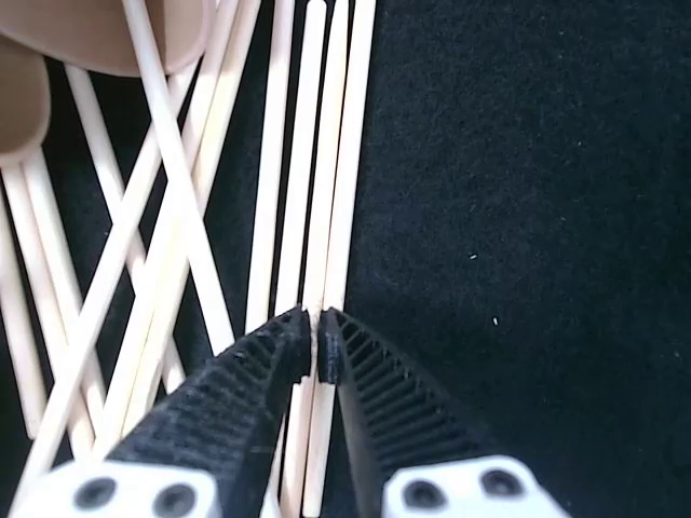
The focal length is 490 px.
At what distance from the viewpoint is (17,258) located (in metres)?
0.14

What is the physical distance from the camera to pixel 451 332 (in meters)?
0.14

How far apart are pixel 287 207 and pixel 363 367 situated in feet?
0.18

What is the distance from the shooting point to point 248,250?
14.2 cm

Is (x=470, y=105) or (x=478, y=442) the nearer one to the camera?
(x=478, y=442)

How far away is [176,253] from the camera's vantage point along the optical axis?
138 mm

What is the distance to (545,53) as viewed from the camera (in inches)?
5.70

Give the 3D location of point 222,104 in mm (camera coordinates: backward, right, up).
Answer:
(-140, -33, 42)

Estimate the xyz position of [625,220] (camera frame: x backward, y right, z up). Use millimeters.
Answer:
(-142, 83, 9)

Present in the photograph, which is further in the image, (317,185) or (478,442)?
(317,185)

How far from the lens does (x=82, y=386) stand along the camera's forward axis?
13.6 cm

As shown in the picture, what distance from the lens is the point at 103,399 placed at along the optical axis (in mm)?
137

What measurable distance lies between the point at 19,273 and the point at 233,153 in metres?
0.07

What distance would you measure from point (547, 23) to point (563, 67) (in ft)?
0.05

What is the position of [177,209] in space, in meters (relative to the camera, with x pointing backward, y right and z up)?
(-0.133, -0.044, 0.011)

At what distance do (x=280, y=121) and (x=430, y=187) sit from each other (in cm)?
4.7

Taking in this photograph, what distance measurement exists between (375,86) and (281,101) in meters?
0.03

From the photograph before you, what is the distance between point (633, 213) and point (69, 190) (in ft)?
0.53

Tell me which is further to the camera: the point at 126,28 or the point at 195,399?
the point at 126,28

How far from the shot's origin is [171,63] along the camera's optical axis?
0.14m

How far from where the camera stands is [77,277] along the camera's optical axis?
138mm
